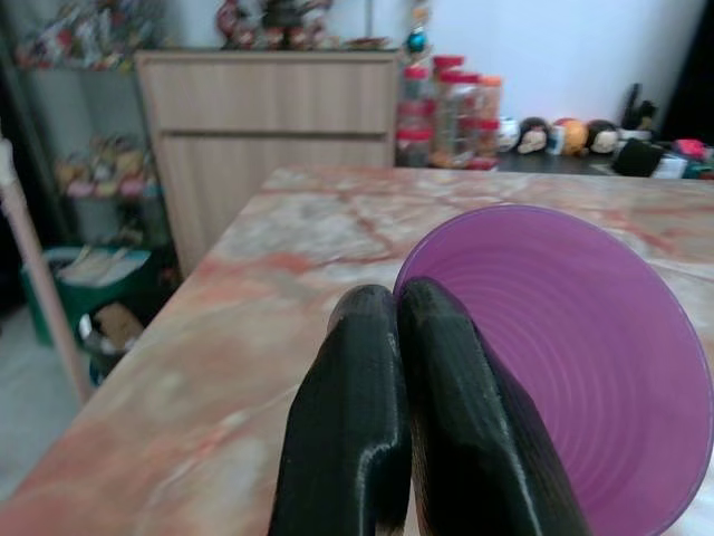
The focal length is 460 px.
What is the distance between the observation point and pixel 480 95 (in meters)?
1.301

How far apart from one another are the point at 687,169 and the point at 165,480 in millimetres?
1436

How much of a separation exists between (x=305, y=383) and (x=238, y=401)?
0.248 meters

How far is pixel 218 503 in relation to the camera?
23.4 centimetres

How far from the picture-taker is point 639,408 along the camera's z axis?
113mm

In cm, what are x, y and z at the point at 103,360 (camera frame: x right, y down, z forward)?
(-55.6, 19.3, 97.5)

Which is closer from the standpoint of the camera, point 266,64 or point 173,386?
point 173,386

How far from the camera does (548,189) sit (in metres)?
0.723

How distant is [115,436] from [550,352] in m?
0.259

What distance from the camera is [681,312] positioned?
119 millimetres

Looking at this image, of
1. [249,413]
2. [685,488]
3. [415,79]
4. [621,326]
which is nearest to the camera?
[685,488]

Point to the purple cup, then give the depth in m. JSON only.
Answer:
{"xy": [580, 370], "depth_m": 0.128}

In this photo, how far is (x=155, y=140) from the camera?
1088 millimetres

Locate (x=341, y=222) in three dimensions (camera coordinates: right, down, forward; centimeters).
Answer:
(-2.4, -5.8, 56.7)

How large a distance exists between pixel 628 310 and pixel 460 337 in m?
0.078

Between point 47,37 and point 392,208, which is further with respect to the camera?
point 47,37

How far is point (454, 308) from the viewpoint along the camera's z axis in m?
0.079

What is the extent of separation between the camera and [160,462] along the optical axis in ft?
0.841
